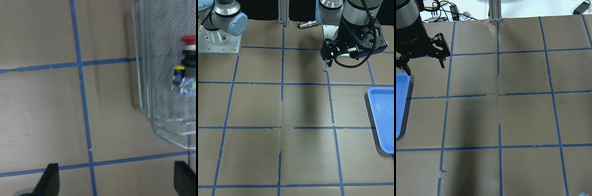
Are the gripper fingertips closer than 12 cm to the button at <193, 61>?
no
